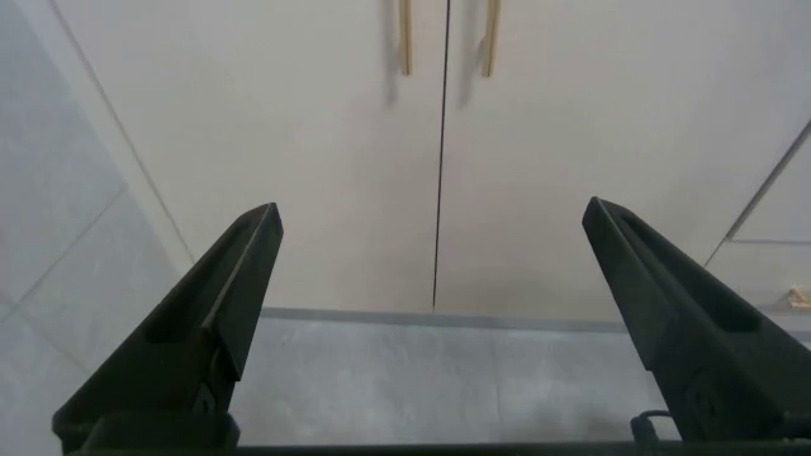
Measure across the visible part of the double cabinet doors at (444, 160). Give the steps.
Real size: about 75.5 cm
Endpoints: (141, 160), (777, 160)
Size in the image = 777 - 141 = 636 px
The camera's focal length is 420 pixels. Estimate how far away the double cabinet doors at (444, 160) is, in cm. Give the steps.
Distance = focal length * real size / size in the image = 420 * 75.5 / 636 = 49.9 cm
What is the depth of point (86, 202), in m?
0.473
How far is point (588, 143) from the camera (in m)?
0.470
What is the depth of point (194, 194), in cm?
53.7
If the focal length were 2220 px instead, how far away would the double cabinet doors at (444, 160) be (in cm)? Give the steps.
Distance = focal length * real size / size in the image = 2220 * 75.5 / 636 = 263.5 cm
